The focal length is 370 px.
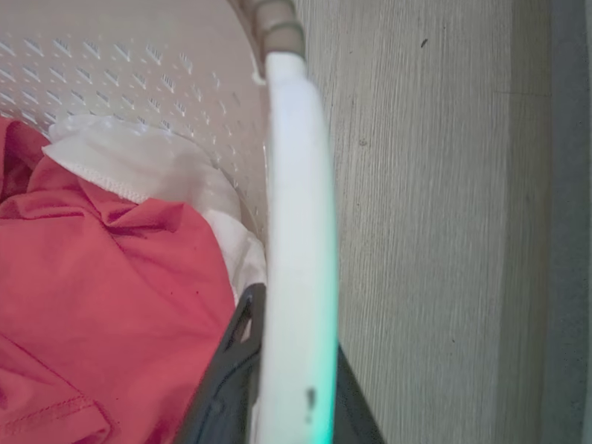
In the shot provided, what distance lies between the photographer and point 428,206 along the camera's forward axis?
0.271 meters

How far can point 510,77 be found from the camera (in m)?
0.282

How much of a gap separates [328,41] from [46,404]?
11.94 inches

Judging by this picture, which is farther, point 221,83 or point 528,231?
point 528,231

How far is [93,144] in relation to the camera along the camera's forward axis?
16.4 centimetres

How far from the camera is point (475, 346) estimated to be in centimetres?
24.9

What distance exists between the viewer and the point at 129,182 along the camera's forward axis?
167 mm

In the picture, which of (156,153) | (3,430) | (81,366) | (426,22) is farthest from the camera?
(426,22)

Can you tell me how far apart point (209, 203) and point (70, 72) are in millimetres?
81

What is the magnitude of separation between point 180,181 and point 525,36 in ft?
0.929

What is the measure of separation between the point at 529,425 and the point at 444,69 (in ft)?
0.851

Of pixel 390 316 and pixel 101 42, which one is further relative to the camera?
pixel 390 316

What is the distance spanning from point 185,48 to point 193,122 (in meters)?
0.044

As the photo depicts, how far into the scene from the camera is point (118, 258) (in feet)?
0.520

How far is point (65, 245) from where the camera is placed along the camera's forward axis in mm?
157

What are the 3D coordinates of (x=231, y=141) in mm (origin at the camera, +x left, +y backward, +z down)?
(29, -163, -37)

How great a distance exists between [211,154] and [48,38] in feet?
0.259

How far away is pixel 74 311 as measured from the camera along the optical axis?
0.491 ft

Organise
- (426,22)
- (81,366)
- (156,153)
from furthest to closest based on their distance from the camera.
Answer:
(426,22), (156,153), (81,366)

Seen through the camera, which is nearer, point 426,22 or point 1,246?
point 1,246

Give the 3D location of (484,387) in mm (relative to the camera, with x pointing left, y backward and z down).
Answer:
(-125, -244, 110)

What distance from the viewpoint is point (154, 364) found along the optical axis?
0.150 metres

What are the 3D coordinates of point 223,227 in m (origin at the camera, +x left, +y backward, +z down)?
(0.036, -0.173, 0.002)
